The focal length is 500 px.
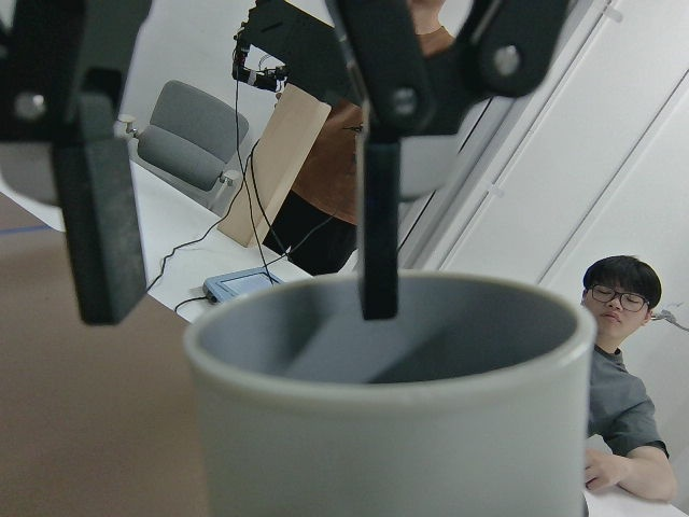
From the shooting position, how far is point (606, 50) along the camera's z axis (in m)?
2.11

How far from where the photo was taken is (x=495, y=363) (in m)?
0.15

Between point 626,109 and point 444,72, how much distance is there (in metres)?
2.43

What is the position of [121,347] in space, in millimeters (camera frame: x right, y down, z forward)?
(-226, 91, 499)

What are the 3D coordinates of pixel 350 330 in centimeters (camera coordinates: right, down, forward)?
(0.1, 2.4, 16.1)

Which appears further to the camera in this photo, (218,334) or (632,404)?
(632,404)

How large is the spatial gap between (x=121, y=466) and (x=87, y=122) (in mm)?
360

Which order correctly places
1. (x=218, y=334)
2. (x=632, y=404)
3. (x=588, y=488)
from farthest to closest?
(x=632, y=404), (x=588, y=488), (x=218, y=334)

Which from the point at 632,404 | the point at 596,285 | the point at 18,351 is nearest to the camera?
the point at 18,351

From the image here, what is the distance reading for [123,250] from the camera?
11.1 centimetres

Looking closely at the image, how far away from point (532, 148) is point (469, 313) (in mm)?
2292

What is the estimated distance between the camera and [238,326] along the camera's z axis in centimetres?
14.0

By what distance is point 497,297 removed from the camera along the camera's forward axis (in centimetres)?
14.7

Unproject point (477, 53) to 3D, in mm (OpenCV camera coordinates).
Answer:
(26, -40, 97)

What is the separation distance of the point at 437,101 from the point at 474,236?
2.34 m

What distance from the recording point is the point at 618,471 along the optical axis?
3.362ft

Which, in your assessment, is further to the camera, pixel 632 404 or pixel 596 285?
pixel 596 285

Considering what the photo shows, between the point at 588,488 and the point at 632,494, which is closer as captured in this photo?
the point at 588,488

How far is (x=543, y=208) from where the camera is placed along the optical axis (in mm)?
2272

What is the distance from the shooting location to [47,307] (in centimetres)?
49.7

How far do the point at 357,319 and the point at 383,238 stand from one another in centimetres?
5.7

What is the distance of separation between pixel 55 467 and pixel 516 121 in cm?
46.7

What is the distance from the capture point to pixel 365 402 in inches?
3.31
